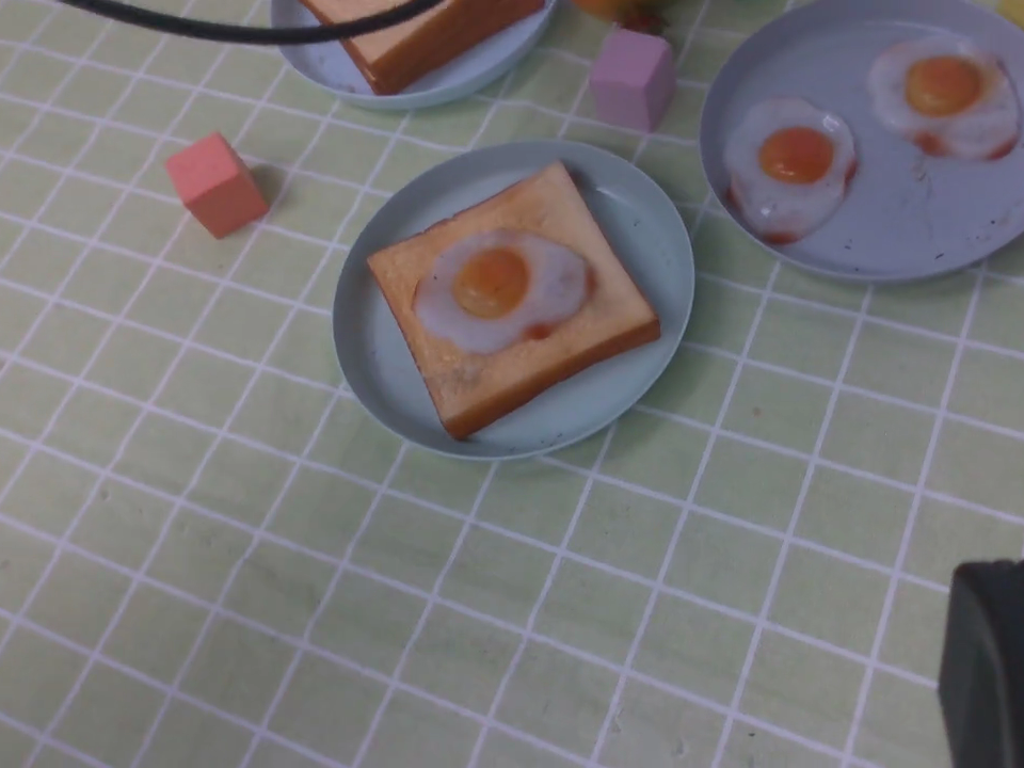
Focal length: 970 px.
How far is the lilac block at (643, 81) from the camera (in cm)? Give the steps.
Physical size ≈ 4.8 cm
Endpoints: (592, 68), (674, 90)
Apparent size = √((674 − 592)² + (90 − 68)²) = 85 px
Depth = focal length × physical size / apparent size = 970 × 4.8 / 85 = 54.8 cm
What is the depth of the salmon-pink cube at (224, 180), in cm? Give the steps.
Physical size ≈ 3.8 cm
Endpoints: (184, 204), (247, 168)
Apparent size = √((247 − 184)² + (204 − 168)²) = 73 px
Depth = focal length × physical size / apparent size = 970 × 3.8 / 73 = 50.5 cm
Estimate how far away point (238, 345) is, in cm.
51.9
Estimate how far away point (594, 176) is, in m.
0.52
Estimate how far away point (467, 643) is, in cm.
43.2
